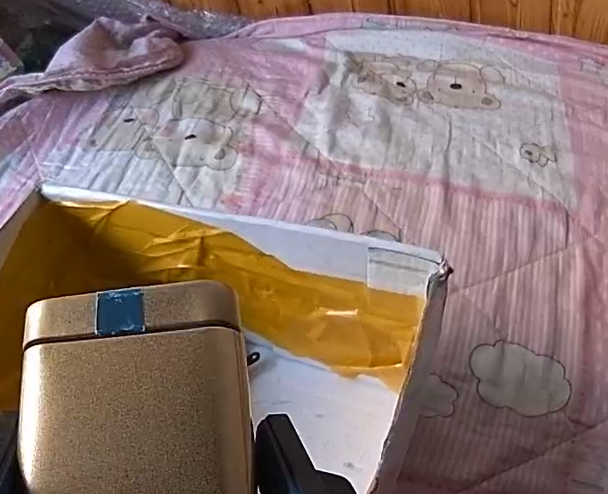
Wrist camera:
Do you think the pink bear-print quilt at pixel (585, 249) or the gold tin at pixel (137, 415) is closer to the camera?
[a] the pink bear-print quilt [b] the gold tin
b
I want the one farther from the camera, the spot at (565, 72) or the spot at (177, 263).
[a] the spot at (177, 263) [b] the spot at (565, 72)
b
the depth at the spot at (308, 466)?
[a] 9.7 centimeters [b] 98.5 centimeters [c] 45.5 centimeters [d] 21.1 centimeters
a
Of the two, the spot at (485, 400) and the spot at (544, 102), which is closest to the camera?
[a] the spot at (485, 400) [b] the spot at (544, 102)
a
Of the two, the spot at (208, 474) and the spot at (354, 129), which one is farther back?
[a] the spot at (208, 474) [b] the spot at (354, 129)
b
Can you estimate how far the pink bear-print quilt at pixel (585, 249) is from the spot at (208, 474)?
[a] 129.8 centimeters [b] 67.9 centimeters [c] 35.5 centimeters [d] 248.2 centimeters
c
